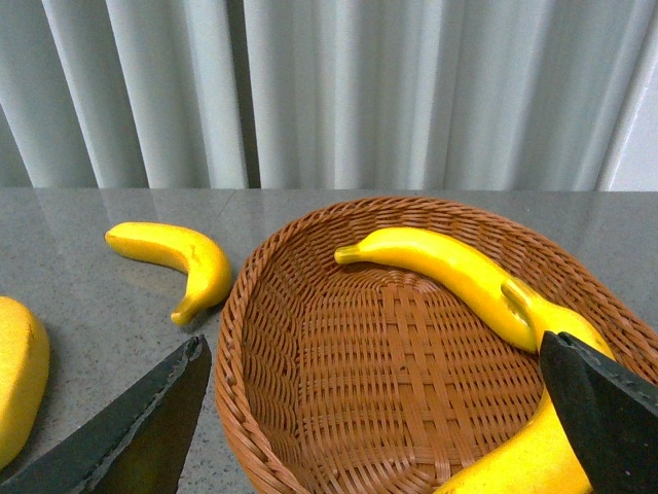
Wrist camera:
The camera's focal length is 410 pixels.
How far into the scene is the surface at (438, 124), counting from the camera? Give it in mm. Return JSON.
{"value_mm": 597}
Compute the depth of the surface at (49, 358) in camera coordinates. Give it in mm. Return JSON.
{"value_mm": 313}
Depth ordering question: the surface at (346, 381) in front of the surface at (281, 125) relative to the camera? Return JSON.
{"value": true}
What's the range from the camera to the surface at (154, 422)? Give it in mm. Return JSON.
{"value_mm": 73}
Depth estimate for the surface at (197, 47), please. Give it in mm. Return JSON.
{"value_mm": 546}
